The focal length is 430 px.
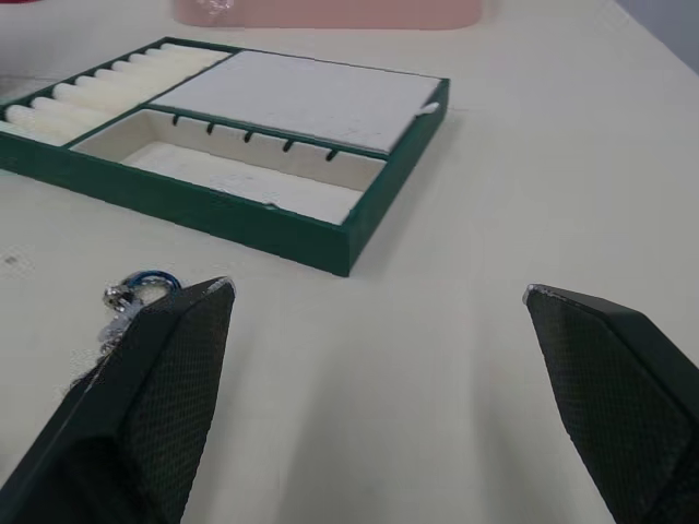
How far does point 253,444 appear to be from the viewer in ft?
0.388

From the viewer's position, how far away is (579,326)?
8.0cm

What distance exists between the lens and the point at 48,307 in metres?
0.154

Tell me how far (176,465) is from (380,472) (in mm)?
62

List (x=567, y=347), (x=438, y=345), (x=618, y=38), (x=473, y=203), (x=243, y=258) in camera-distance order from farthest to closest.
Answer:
1. (x=618, y=38)
2. (x=473, y=203)
3. (x=243, y=258)
4. (x=438, y=345)
5. (x=567, y=347)

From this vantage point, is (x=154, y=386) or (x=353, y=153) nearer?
(x=154, y=386)

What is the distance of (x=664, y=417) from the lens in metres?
0.060

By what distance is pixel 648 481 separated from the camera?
63 millimetres

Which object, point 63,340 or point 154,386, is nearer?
point 154,386

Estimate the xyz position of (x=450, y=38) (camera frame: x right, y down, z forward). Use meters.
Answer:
(0.092, -0.202, 0.382)

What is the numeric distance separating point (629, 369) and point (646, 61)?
1.276 feet

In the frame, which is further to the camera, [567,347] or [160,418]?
[567,347]

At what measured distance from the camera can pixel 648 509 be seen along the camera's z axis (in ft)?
0.207

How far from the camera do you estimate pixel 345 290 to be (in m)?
0.160

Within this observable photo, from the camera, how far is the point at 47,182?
0.212 m

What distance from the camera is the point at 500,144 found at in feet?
0.793

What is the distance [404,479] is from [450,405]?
0.026 m

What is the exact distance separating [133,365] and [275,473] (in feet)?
0.215

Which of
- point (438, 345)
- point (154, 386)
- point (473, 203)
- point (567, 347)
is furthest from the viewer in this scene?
point (473, 203)

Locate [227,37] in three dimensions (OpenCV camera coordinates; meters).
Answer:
(-0.108, -0.201, 0.379)

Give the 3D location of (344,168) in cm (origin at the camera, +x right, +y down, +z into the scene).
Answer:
(-0.2, -4.3, 19.9)

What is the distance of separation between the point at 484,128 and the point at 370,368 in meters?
0.182

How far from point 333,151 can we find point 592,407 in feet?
0.499
